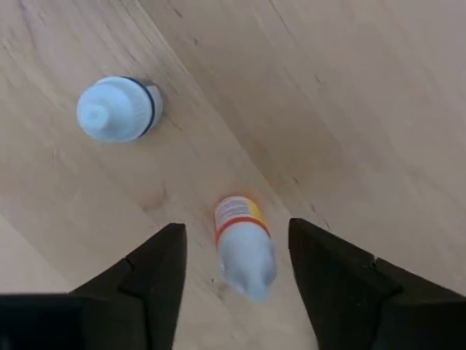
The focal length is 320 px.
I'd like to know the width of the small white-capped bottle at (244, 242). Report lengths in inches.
0.7
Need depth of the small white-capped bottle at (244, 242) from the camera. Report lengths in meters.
0.095
